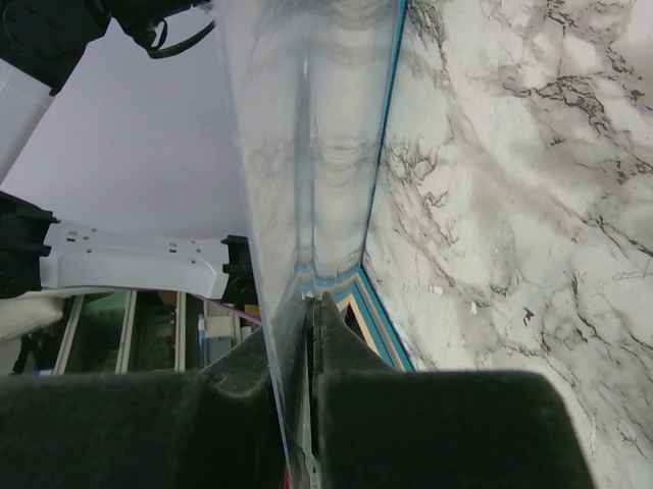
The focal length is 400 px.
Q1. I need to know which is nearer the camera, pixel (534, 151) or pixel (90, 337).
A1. Pixel (534, 151).

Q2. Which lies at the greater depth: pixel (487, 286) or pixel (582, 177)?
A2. Pixel (487, 286).

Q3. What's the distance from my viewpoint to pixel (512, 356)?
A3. 8 inches.

